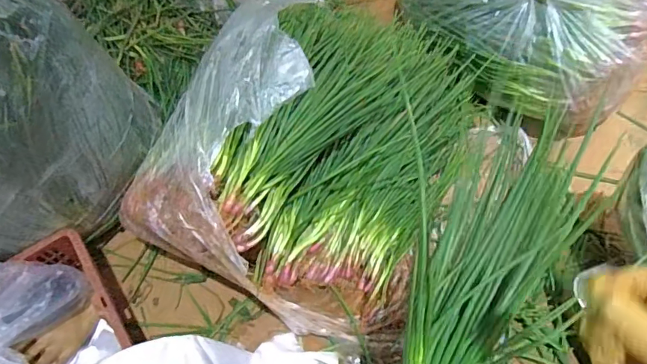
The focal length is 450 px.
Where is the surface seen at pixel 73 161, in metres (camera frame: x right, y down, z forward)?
(-0.361, -0.030, 0.646)

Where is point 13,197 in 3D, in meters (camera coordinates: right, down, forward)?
(-0.418, 0.021, 0.606)

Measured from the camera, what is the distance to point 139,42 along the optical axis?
3.309ft

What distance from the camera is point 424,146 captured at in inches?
33.89

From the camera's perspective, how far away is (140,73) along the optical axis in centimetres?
98.5

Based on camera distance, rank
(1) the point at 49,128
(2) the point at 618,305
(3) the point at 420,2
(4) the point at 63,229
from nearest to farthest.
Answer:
(2) the point at 618,305
(1) the point at 49,128
(4) the point at 63,229
(3) the point at 420,2

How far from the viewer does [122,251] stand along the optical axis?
87.1 cm

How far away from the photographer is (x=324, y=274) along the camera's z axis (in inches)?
30.74

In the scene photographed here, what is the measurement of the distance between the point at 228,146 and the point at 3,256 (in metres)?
0.400

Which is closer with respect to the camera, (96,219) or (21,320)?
(21,320)

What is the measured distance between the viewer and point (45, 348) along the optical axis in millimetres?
710

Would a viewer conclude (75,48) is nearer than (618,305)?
No

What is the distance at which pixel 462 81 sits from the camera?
0.895 m

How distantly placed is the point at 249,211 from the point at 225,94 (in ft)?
0.601

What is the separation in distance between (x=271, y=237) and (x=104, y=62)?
0.374 meters

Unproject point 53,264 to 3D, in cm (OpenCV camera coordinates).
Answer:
(-45.7, 13.8, 76.5)

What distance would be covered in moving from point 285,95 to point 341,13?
0.350 meters

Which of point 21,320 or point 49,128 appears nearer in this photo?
point 49,128

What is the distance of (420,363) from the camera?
434mm

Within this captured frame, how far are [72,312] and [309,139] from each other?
48.2 centimetres

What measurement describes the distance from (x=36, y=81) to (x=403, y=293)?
2.134 ft

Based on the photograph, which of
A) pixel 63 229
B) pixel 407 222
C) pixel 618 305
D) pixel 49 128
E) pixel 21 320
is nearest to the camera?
pixel 618 305

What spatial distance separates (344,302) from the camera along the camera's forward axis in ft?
2.637
